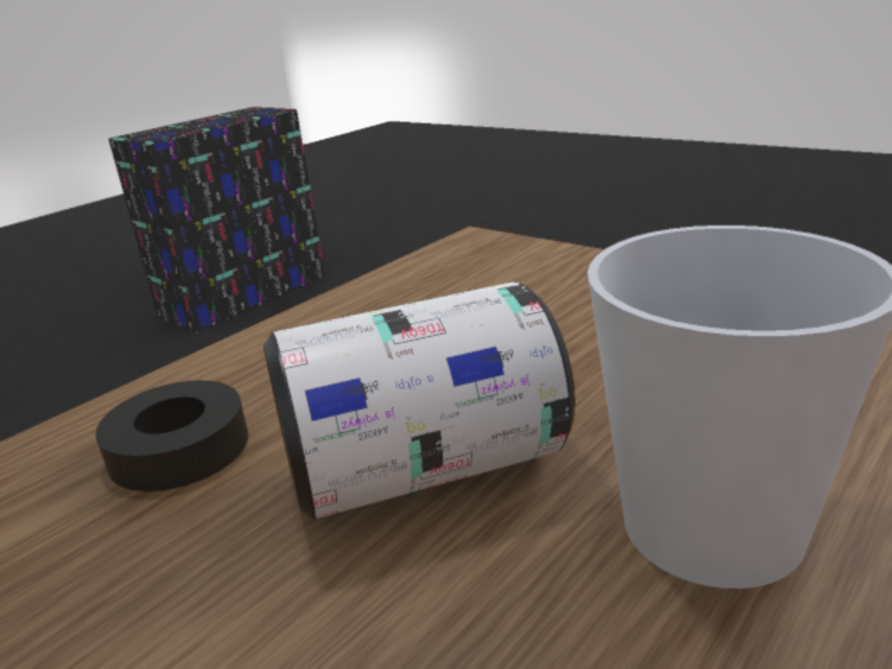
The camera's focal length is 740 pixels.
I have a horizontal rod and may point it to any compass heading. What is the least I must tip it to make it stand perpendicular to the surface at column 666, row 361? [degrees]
8 deg.

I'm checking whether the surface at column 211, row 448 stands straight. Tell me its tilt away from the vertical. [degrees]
0 deg.

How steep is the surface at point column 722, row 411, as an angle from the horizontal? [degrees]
82 deg.

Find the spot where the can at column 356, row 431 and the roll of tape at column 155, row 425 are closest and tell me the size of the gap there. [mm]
27 mm.

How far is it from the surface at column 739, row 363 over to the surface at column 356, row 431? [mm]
129 mm.

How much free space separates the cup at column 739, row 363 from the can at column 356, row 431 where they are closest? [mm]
18 mm.

